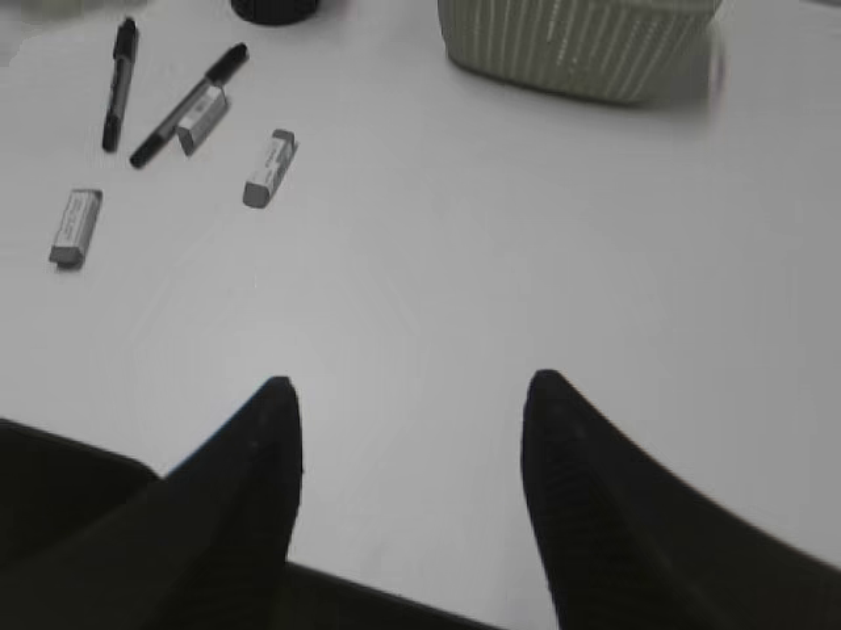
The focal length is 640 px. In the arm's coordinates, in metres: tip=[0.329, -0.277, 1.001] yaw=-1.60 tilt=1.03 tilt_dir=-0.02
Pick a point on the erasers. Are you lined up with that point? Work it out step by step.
Erasers: at (270, 169)
Going straight down, the gripper lands at: (416, 609)
Error right in the picture ≈ -0.089 m
Error up in the picture ≈ 0.253 m
Picture right, in the arm's axes = (cos(yaw), sin(yaw)) = (cos(-1.60), sin(-1.60)) = (-0.029, -1.000)
Picture up, in the arm's axes = (-sin(yaw), cos(yaw)) = (1.000, -0.029)
Move = error right * picture right + error up * picture up = -0.089 * (-0.029, -1.000) + 0.253 * (1.000, -0.029) = (0.256, 0.082) m
Target = tip + move = (0.329, -0.277) + (0.256, 0.082) = (0.585, -0.195) m
Distance to move = sqrt(0.256^2 + 0.082^2) = 0.269 m
Lined up (within 0.02 m)? 0.269 >= 0.02, so no
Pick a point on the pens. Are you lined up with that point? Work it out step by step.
Pens: at (117, 82)
Going straight down, the gripper lands at: (416, 609)
Error right in the picture ≈ -0.204 m
Error up in the picture ≈ 0.337 m
Picture right, in the arm's axes = (cos(yaw), sin(yaw)) = (cos(-1.60), sin(-1.60)) = (-0.029, -1.000)
Picture up, in the arm's axes = (-sin(yaw), cos(yaw)) = (1.000, -0.029)
Move = error right * picture right + error up * picture up = -0.204 * (-0.029, -1.000) + 0.337 * (1.000, -0.029) = (0.343, 0.194) m
Target = tip + move = (0.329, -0.277) + (0.343, 0.194) = (0.672, -0.083) m
Distance to move = sqrt(0.343^2 + 0.194^2) = 0.394 m
Lined up (within 0.02 m)? 0.394 >= 0.02, so no
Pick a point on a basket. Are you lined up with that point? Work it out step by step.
Basket: at (580, 45)
Going straight down, the gripper lands at: (416, 609)
Error right in the picture ≈ 0.116 m
Error up in the picture ≈ 0.336 m
Picture right, in the arm's axes = (cos(yaw), sin(yaw)) = (cos(-1.60), sin(-1.60)) = (-0.029, -1.000)
Picture up, in the arm's axes = (-sin(yaw), cos(yaw)) = (1.000, -0.029)
Move = error right * picture right + error up * picture up = 0.116 * (-0.029, -1.000) + 0.336 * (1.000, -0.029) = (0.333, -0.126) m
Target = tip + move = (0.329, -0.277) + (0.333, -0.126) = (0.662, -0.403) m
Distance to move = sqrt(0.333^2 + (-0.126)^2) = 0.356 m
Lined up (within 0.02 m)? 0.356 >= 0.02, so no
